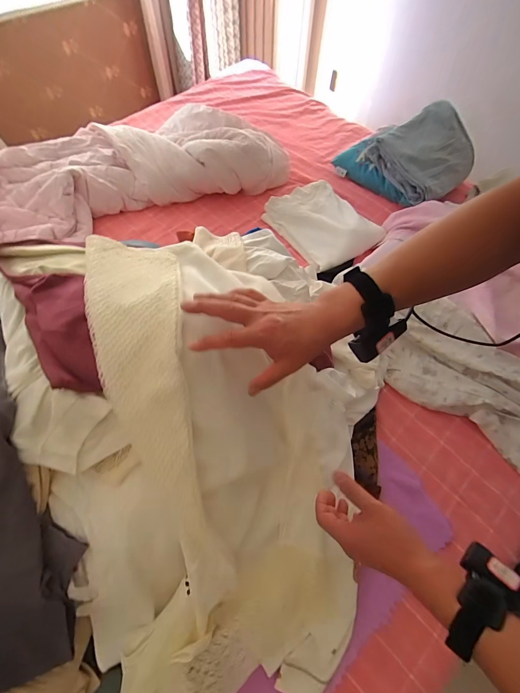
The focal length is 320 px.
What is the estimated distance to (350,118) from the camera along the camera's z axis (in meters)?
2.198

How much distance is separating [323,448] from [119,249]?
46.5cm

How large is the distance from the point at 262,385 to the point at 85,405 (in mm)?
201

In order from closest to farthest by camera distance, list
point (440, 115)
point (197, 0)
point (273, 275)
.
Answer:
point (273, 275), point (440, 115), point (197, 0)

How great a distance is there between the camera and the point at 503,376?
707 millimetres

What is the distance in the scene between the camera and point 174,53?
1.934 metres

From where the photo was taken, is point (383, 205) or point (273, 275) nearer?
point (273, 275)

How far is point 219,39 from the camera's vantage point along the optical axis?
6.814 ft

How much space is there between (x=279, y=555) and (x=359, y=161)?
3.830 feet

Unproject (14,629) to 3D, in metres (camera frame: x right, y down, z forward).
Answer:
(-0.277, 0.319, 0.362)

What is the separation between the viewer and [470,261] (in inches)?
13.91

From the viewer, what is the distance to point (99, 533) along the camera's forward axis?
38.1cm

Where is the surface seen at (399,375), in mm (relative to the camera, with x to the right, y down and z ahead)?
(338, 70, 779)

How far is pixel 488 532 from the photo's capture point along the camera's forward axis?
2.074ft

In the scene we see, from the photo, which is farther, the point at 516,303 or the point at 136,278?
the point at 516,303

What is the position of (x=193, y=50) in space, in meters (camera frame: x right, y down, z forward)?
(-0.402, -1.781, 1.932)

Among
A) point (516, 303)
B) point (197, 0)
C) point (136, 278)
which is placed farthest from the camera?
point (197, 0)

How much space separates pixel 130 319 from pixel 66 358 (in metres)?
0.078

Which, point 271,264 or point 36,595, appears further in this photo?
point 271,264

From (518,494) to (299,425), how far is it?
1.706ft

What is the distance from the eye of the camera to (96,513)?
38.5 cm

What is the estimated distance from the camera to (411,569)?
0.346 m

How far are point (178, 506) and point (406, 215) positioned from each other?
947mm
